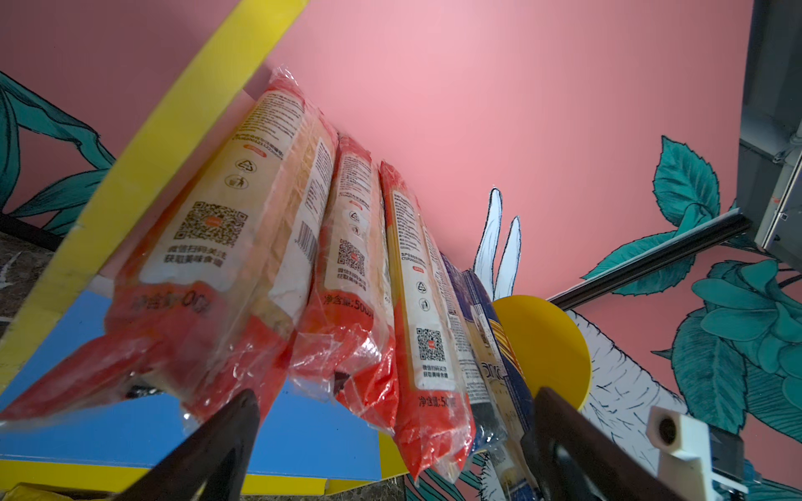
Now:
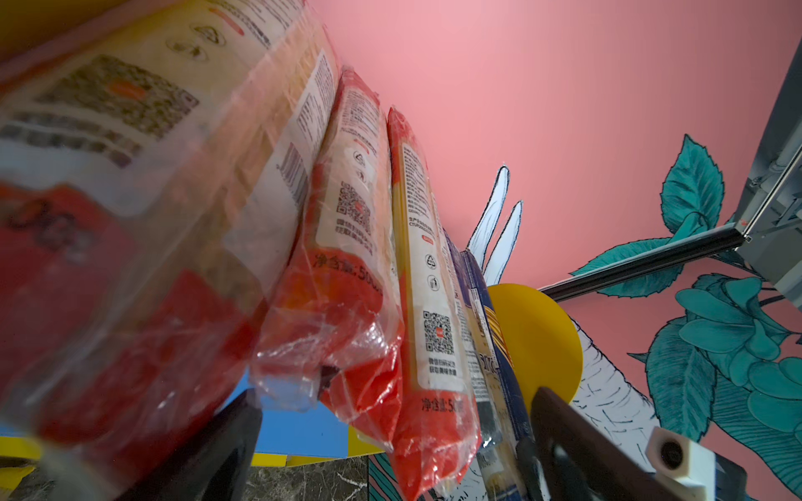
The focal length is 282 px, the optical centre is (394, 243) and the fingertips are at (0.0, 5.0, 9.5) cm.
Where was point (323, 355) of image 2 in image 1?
[335, 363]
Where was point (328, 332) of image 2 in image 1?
[336, 347]
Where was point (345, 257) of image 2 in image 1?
[344, 295]
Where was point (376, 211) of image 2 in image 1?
[370, 255]
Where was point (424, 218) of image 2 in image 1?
[415, 251]
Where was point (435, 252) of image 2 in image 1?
[426, 278]
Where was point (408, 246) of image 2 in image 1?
[402, 277]
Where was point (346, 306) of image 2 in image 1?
[347, 328]
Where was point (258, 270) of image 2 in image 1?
[289, 310]
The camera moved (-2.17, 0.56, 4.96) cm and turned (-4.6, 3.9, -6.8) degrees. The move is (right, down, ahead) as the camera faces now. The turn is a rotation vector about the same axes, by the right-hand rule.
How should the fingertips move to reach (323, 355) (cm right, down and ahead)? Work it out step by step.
In image 1: (335, 363)
Lens distortion: small, but non-square pixels can throw off triangulation
Depth by eye ≈ 9.1 cm
Right of the camera ≈ -2.3 cm
Down from the camera ≈ 3.4 cm
From the fingertips = (right, down, depth) - fingertips = (-2.3, 3.4, 9.1) - (0.0, 5.0, 9.5) = (-2.3, -1.6, -0.4) cm
If I closed now, would that point be between the fingertips? maybe
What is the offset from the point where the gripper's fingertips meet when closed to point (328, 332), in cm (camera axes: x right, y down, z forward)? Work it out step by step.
In image 1: (336, 347)
Lens distortion: small
Without the rotation = (336, 347) rotated by (4.6, -3.9, 6.8) degrees = (307, 315)
Disparity in x = 307 - 328 = -21 px
Pixels from centre = 307 - 394 = -87 px
Depth = (focal length × move right - pixels from centre × move ahead) / disparity = (282 × (-2.17) - (-87) × 4.96) / (-21) = (-611.94 - (-431.52)) / (-21) = -180.42 / (-21) = 8.6 cm
Right of the camera = (x - centre x) × depth / focal length = (328 - 394) × 8.6 / 282 = -2.0 cm
Down from the camera = (y - centre y) × depth / focal length = (332 - 243) × 8.6 / 282 = 2.7 cm
From the fingertips = (right, down, depth) - fingertips = (-2.0, 2.7, 8.6) - (0.0, 5.0, 9.5) = (-2.0, -2.3, -0.9) cm
If I closed now, would that point be between the fingertips? no
